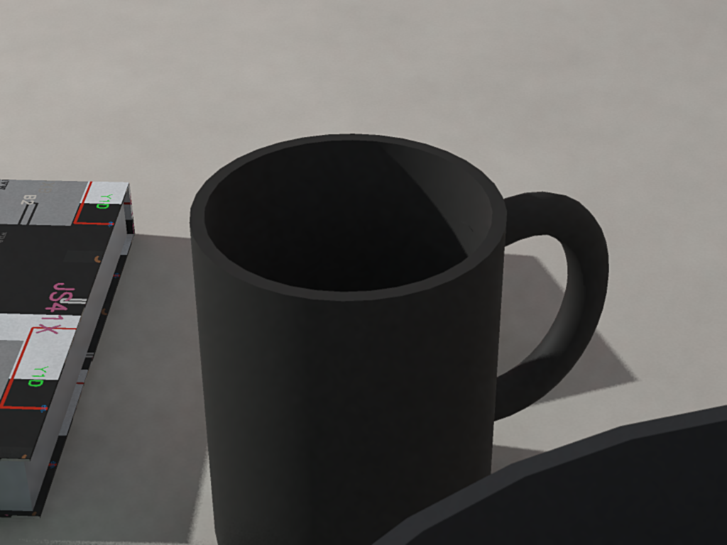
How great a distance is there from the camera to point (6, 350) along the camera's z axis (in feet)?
1.22

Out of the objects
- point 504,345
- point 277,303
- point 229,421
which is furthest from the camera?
point 504,345

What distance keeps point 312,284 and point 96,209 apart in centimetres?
10.9

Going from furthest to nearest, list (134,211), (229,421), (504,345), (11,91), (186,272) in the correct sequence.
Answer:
(11,91), (134,211), (186,272), (504,345), (229,421)

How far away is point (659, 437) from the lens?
0.653 feet

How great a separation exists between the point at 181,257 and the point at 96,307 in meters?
0.04

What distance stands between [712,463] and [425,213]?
13.6 cm

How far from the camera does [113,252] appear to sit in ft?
1.42

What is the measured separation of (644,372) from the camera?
0.40 metres

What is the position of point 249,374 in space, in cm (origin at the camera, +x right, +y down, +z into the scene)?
(-2.3, 2.0, 29.3)

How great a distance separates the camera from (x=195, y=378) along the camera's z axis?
39.4 cm

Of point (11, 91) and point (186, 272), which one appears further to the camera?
point (11, 91)

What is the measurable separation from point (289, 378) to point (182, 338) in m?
0.13

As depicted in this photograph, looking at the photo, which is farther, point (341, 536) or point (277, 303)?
point (341, 536)

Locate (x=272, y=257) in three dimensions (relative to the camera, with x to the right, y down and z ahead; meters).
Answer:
(-0.021, -0.003, 0.336)

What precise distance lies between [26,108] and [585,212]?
0.26m

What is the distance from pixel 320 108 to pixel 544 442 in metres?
0.19

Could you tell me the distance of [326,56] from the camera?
559 millimetres

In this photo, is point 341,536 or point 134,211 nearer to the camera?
point 341,536

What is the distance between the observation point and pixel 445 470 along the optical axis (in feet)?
1.01

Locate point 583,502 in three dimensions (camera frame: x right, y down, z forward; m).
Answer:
(0.030, 0.032, 0.200)

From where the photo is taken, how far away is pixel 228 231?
320 mm

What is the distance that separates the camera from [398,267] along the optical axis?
0.34 meters
